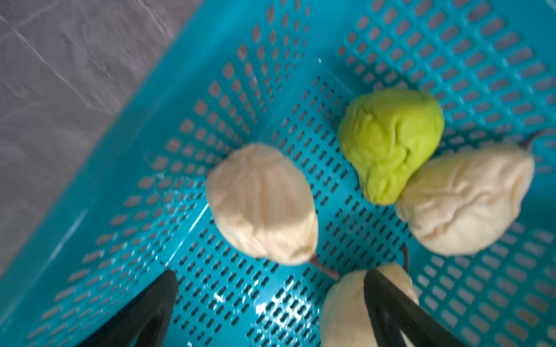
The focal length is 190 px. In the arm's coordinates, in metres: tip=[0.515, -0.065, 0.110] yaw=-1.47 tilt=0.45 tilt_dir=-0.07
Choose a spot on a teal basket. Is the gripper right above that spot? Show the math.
Teal basket: at (263, 70)
Where the gripper would land: (269, 254)
Gap right in the picture ≈ -0.003 m
Gap up in the picture ≈ 0.106 m
Picture right, in the arm's axes = (cos(yaw), sin(yaw)) = (cos(-1.47), sin(-1.47)) = (0.101, -0.995)
Picture up, in the arm's axes = (-sin(yaw), cos(yaw)) = (0.995, 0.101)
Move = gap right · picture right + gap up · picture up = -0.003 · (0.101, -0.995) + 0.106 · (0.995, 0.101) = (0.105, 0.014) m
Target = tip + move = (0.515, -0.065) + (0.105, 0.014) = (0.620, -0.051) m
Length of the move = √(0.105² + 0.014²) = 0.106 m
Lined up (within 0.02 m)? 0.106 ≥ 0.02, so no
